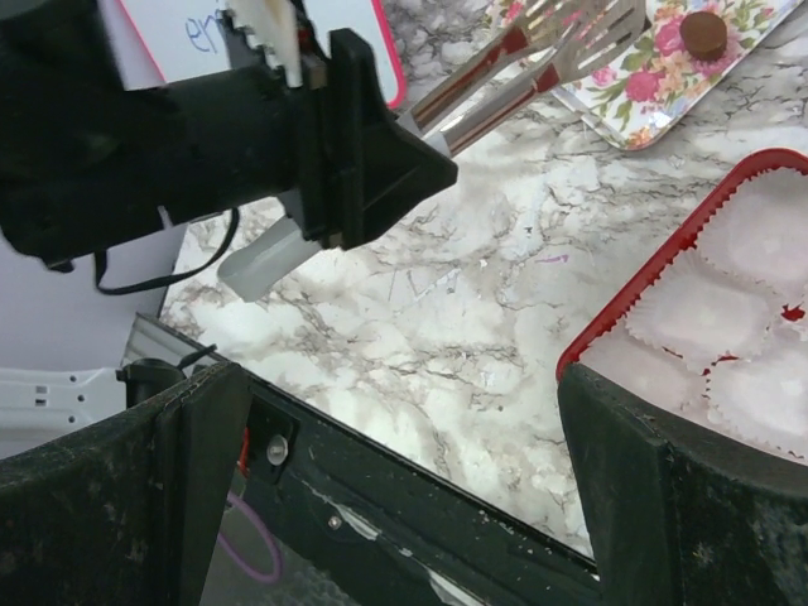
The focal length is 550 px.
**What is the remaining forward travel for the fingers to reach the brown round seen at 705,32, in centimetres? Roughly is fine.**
Still 29 centimetres.

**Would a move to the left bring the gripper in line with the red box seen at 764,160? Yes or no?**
No.

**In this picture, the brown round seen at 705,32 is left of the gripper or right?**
Should be right.

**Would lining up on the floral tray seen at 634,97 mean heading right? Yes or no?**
Yes.

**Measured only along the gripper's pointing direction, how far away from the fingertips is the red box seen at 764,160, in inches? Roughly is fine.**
About 7 inches, forward only.

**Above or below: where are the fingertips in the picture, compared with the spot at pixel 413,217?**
The fingertips appear below the spot at pixel 413,217 in the picture.

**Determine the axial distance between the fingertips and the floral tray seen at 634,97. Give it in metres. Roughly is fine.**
The floral tray seen at 634,97 is 0.29 metres ahead.

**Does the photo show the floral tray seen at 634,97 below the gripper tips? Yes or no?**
No.

